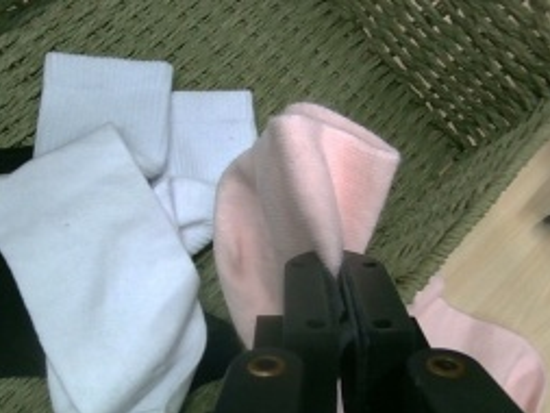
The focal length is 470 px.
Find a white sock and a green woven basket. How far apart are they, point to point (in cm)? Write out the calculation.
White sock: pixel (72, 218), depth ≈ 23.7 cm
Green woven basket: pixel (459, 74), depth ≈ 28.2 cm
Difference in the image plane ≈ 23.0 cm
Depth difference = 28.2 - 23.7 = 4.5 cm
Total distance = sqrt(difference in the image plane^2 + depth difference^2) = sqrt(23.0^2 + 4.5^2) = 23.4 cm
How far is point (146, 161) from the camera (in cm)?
25.1
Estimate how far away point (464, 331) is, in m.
0.32
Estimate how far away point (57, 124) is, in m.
0.26
